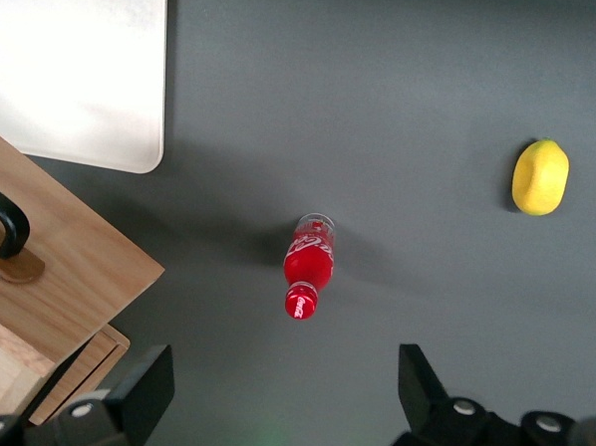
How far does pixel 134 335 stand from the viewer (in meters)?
0.607

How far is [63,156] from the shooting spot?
0.515 meters

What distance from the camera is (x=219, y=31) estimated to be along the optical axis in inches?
17.44

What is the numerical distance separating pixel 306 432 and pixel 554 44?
64.3 centimetres

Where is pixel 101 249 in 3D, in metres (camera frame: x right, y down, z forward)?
(-0.168, 0.022, 0.329)

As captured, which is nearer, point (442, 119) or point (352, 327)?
point (442, 119)

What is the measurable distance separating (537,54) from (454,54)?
8.9 centimetres

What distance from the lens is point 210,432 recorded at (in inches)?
25.86

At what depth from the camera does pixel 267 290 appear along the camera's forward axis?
21.66 inches

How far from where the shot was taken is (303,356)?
58.2cm

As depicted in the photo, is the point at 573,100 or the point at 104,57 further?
the point at 104,57

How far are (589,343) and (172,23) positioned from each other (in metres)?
0.685

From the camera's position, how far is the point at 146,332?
23.67 inches

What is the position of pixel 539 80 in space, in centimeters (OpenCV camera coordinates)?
(27.1, -16.1, 42.0)

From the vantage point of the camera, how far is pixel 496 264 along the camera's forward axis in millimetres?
498

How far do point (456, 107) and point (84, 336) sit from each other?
1.411 ft

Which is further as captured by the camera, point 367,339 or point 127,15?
point 367,339

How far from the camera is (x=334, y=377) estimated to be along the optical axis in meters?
0.588

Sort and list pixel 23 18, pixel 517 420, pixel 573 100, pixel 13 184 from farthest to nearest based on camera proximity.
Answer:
pixel 517 420 > pixel 23 18 > pixel 573 100 > pixel 13 184

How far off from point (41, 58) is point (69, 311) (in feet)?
1.231

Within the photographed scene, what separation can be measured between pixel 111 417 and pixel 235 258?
44.3 centimetres

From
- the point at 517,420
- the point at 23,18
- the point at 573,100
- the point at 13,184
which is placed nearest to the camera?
the point at 13,184

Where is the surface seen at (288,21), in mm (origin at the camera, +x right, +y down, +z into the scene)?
(-11, -229, 431)
